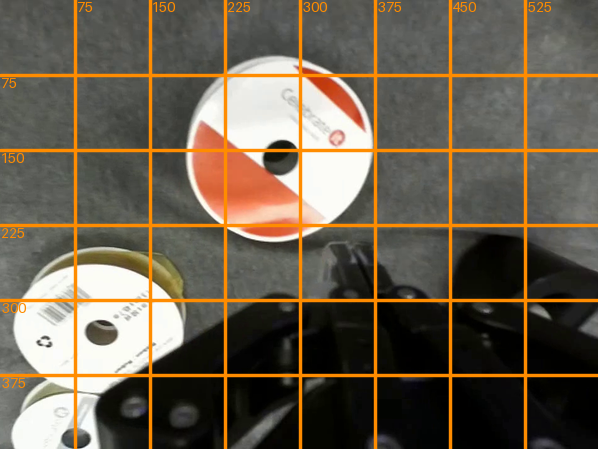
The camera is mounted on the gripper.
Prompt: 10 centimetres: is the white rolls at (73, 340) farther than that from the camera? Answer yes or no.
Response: yes

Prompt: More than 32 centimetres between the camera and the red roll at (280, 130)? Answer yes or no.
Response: no

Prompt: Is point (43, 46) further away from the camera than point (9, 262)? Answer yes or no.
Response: no

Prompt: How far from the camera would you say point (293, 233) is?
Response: 26.2 centimetres

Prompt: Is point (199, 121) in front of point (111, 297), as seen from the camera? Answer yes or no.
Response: yes

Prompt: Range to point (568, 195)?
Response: 32.1 centimetres

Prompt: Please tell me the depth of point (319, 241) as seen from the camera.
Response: 30.2 centimetres

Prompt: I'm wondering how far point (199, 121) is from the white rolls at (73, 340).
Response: 15.9 centimetres

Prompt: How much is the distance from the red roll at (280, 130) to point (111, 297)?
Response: 14.1 centimetres

